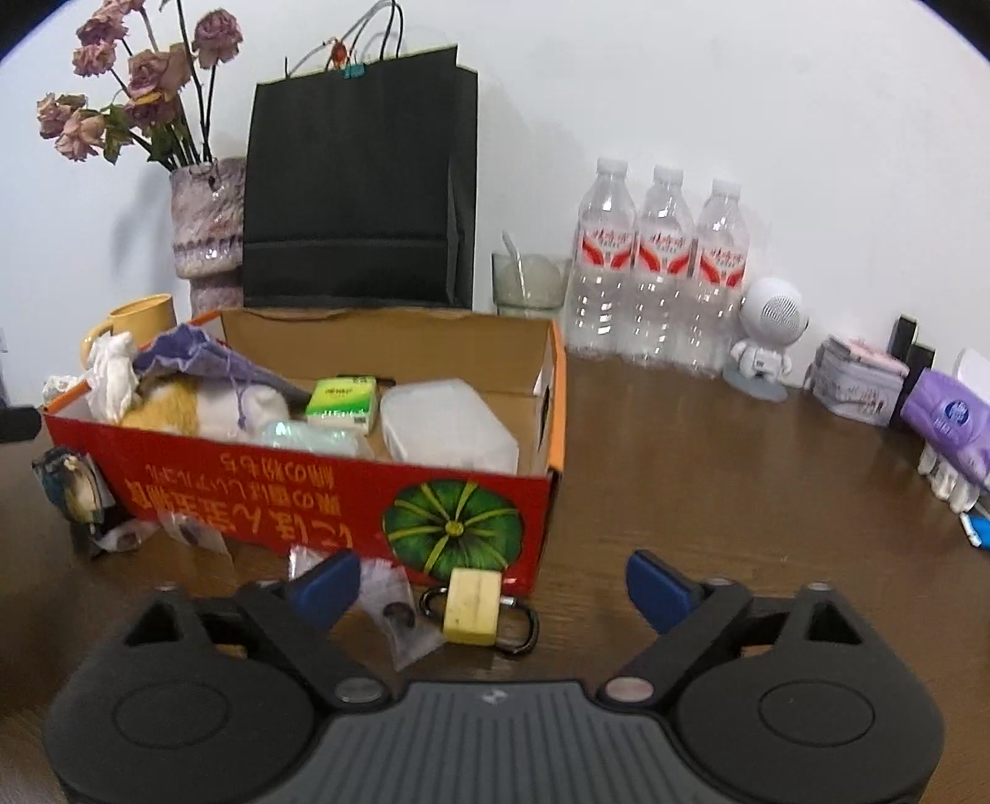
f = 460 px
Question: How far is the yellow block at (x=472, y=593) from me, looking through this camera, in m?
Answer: About 0.186 meters.

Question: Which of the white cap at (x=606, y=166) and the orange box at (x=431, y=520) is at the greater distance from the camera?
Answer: The white cap.

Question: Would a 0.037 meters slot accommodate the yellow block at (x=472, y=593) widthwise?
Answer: Yes.

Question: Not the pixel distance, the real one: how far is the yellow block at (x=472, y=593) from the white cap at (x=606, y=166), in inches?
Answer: About 17.2 inches.

